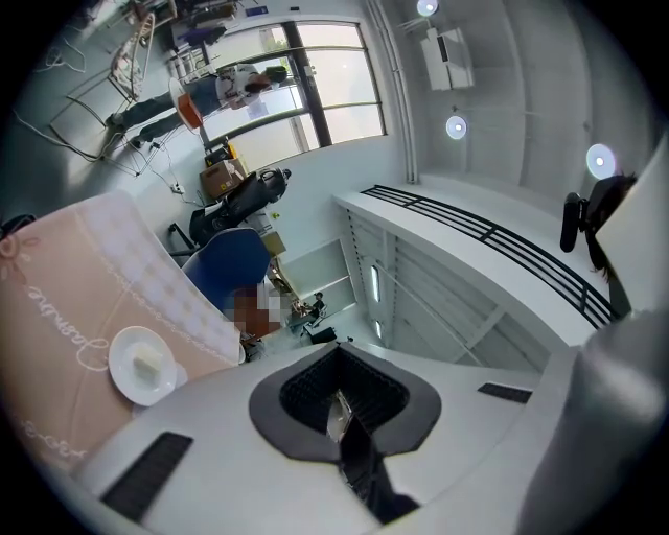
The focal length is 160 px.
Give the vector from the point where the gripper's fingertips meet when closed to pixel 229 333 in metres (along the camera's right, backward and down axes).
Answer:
(-0.381, -0.355, 0.182)

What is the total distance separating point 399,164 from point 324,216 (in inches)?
104.61

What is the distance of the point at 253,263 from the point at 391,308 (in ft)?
11.699

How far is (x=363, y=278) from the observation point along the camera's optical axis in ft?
17.068

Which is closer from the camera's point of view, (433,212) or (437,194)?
(433,212)

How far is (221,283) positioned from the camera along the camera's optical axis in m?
0.888

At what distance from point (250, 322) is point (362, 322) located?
472.5cm

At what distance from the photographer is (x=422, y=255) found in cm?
210.5

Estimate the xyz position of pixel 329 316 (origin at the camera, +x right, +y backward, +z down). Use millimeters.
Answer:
(-257, -5997, 1944)

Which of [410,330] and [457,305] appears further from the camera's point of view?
[410,330]

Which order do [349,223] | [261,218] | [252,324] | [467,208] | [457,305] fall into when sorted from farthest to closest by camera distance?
1. [349,223]
2. [261,218]
3. [467,208]
4. [457,305]
5. [252,324]

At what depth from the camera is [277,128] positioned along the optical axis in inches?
101.23

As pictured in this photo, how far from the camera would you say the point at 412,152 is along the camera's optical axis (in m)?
3.375

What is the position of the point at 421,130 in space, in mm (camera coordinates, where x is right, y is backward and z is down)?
(2266, -3087, -3635)

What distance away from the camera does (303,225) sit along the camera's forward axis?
3728 millimetres

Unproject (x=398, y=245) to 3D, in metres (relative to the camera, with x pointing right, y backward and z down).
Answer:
(1.053, -2.539, -0.365)

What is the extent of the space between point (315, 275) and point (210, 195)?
10.911ft

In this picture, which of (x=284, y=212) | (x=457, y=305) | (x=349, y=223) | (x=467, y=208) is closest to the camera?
(x=457, y=305)

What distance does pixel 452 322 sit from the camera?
78.02 inches

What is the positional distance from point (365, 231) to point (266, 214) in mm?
2136

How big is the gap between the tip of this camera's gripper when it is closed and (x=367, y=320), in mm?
5881

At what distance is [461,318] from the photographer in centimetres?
177.8

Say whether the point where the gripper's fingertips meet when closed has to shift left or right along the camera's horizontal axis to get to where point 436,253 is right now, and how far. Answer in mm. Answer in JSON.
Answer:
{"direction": "right", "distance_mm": 1065}

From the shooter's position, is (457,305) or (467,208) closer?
(457,305)

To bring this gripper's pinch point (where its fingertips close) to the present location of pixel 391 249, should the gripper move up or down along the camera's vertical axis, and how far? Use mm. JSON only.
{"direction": "up", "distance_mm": 354}

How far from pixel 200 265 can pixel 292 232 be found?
3074 mm

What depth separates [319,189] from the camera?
3423 millimetres
